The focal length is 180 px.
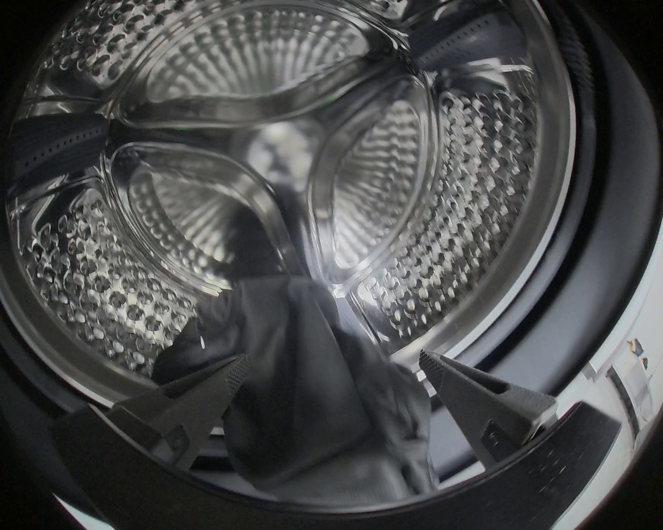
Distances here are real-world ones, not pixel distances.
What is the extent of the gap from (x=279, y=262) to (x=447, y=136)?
0.32 meters

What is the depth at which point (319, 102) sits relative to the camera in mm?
160

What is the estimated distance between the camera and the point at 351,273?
0.33 meters

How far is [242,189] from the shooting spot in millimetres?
215

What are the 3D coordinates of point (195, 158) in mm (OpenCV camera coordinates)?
(-167, -131, 169)

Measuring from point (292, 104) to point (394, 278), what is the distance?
0.28 m

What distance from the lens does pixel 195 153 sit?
16.5cm

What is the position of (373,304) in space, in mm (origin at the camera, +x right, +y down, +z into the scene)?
(73, 70, 300)

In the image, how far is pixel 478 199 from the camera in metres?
0.18

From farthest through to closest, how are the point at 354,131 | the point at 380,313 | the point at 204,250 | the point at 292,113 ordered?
the point at 380,313 → the point at 204,250 → the point at 354,131 → the point at 292,113

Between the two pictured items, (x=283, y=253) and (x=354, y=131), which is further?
(x=283, y=253)

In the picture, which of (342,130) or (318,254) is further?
(318,254)

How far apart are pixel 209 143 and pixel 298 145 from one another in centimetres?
11.0

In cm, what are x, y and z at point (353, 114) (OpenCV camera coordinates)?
(2.7, -18.2, 17.9)

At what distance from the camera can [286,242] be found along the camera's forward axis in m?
0.27

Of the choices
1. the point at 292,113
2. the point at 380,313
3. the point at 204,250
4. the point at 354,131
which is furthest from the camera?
the point at 380,313

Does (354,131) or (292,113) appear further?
(354,131)

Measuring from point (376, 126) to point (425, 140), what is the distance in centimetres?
8.3

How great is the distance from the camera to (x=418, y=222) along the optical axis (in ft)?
0.91

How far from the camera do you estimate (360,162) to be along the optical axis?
0.745 ft

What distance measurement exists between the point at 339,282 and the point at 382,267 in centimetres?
8.3

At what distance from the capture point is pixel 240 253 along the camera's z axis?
258mm
